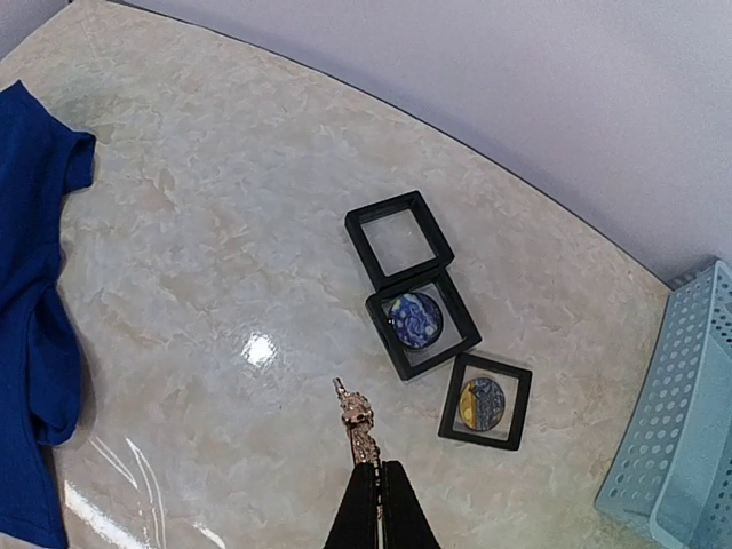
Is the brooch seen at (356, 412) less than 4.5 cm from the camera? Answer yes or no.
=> No.
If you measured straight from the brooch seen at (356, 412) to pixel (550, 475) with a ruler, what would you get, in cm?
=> Roughly 27.7 cm.
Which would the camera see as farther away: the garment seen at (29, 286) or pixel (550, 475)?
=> It's pixel (550, 475).
